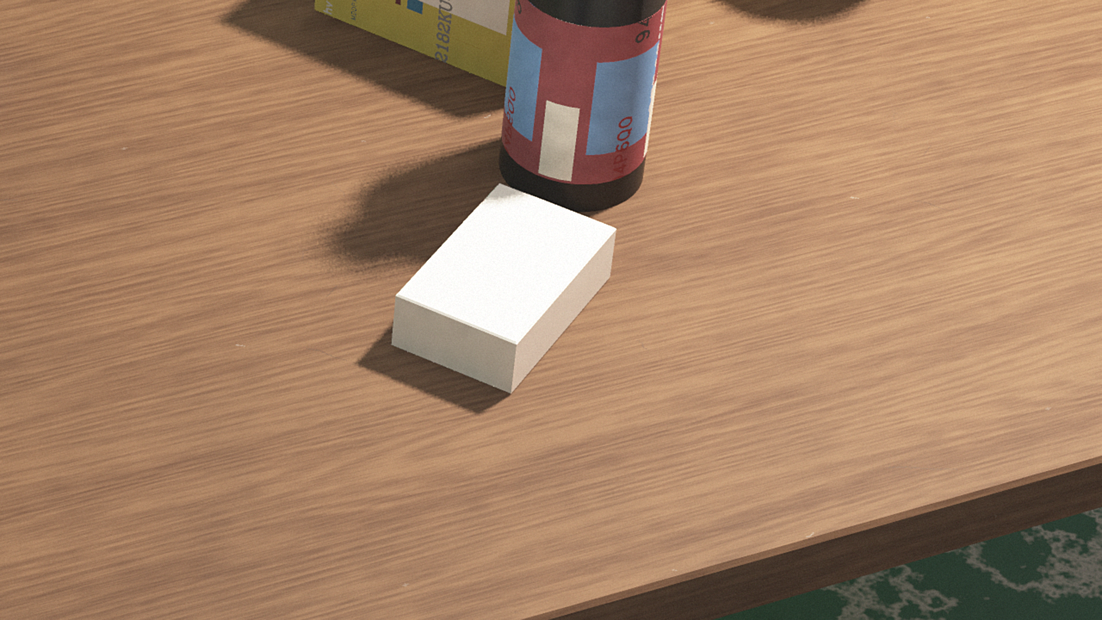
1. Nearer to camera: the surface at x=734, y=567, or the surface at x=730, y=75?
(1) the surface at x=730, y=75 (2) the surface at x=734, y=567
2
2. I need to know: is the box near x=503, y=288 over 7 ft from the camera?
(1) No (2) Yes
1
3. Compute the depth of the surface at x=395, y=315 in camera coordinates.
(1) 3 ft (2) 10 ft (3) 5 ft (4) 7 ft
3
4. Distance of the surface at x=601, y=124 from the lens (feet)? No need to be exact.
5 ft
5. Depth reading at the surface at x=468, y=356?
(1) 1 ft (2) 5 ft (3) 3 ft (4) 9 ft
2
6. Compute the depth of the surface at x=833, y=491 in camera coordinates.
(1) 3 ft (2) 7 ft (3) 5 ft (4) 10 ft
3
